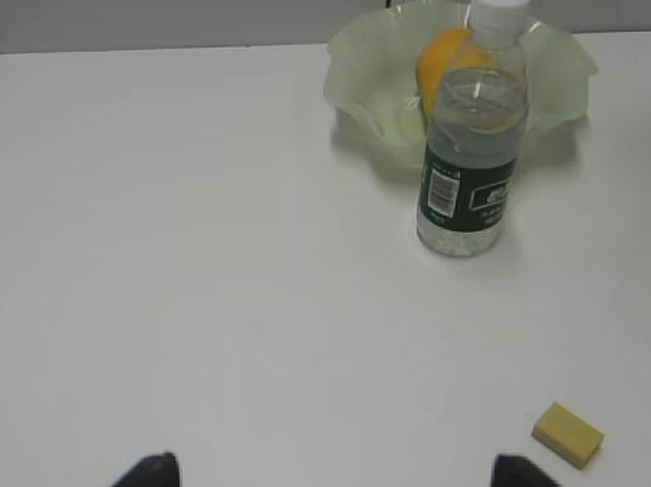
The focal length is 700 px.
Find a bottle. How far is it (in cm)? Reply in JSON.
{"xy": [477, 122], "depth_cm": 41.2}
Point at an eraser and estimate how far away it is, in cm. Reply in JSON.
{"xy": [561, 428], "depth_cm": 38.2}
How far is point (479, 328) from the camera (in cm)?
44.4
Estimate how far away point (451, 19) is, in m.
0.61
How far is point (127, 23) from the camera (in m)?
0.66
